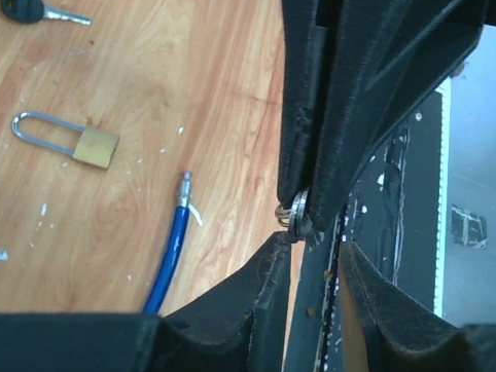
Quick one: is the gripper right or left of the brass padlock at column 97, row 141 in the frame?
right
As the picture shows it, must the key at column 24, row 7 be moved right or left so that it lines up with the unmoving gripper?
right
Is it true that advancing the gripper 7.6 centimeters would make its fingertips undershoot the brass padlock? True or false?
true
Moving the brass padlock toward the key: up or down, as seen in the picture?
up
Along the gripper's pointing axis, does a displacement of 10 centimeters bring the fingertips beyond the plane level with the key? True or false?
false
